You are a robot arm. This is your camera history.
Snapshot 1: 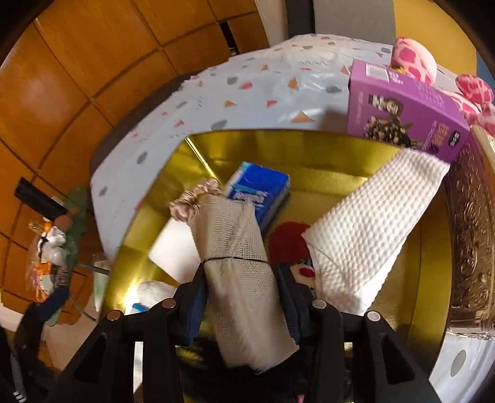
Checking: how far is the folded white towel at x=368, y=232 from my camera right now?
8.8 cm
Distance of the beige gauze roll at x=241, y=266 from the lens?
10.2 cm
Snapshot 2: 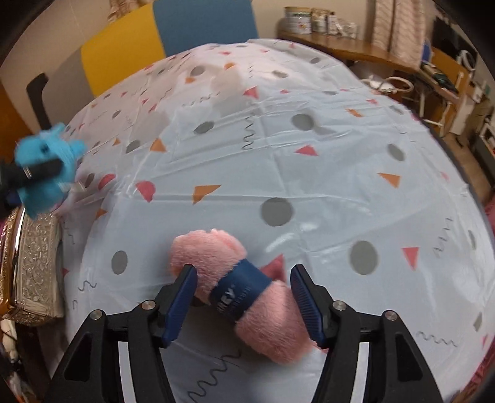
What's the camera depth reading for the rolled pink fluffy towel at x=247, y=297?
11.0 cm
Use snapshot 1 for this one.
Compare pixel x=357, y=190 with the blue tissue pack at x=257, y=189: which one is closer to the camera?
Pixel x=357, y=190
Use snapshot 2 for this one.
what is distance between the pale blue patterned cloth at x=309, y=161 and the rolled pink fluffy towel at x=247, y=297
15.6 cm
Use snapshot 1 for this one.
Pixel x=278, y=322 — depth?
9.2 cm
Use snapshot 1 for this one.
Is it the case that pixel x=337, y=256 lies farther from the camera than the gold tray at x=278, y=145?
No
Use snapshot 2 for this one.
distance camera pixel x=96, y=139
34.2 cm
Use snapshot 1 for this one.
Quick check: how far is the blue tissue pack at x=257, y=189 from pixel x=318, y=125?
13.9 cm
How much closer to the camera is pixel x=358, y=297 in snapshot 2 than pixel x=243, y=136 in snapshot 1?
6.0 cm
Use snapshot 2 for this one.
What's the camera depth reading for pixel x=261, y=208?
17.9 cm
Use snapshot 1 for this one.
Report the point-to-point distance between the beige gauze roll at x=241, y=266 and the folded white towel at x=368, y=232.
7.3 cm
